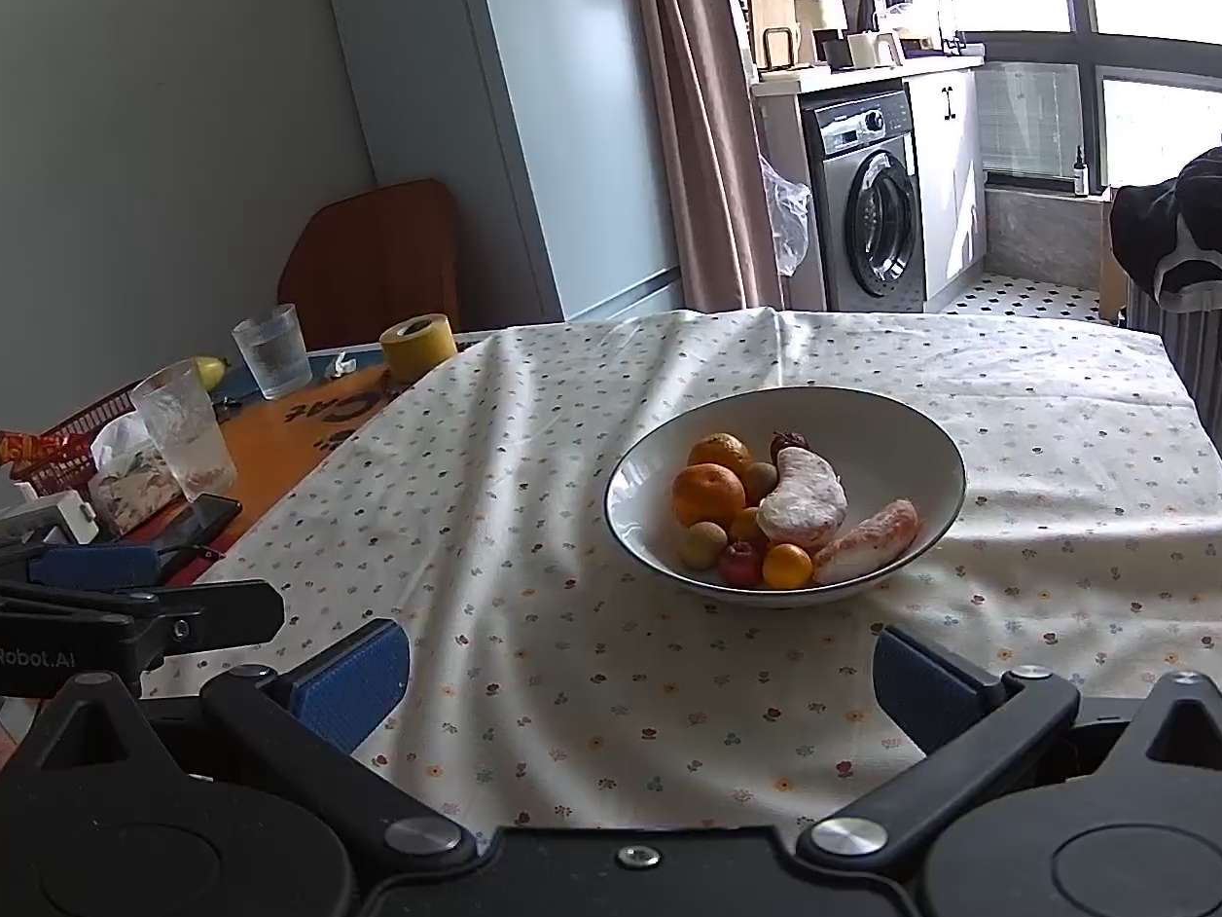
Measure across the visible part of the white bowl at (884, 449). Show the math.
Actual span: about 20.3 cm
Edge pixels: (610, 526), (964, 468)
Apparent span = sqrt((964 - 610)^2 + (526 - 468)^2) = 359 px
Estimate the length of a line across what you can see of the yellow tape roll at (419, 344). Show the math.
Actual span: about 7.8 cm
Edge pixels: (386, 359), (453, 336)
Apparent span = sqrt((453 - 386)^2 + (359 - 336)^2) = 71 px
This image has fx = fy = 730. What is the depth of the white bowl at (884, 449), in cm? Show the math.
Distance from the camera = focal length * actual span / apparent span = 730 * 20.3 / 359 = 41.3 cm
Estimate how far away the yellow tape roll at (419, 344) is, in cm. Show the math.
Distance from the camera = focal length * actual span / apparent span = 730 * 7.8 / 71 = 80.2 cm
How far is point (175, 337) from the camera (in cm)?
124.6
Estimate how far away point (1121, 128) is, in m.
2.152
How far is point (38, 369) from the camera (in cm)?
102.5
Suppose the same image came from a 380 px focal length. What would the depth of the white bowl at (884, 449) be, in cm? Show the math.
Distance from the camera = focal length * actual span / apparent span = 380 * 20.3 / 359 = 21.5 cm
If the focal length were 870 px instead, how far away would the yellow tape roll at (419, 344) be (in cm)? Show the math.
Distance from the camera = focal length * actual span / apparent span = 870 * 7.8 / 71 = 95.6 cm
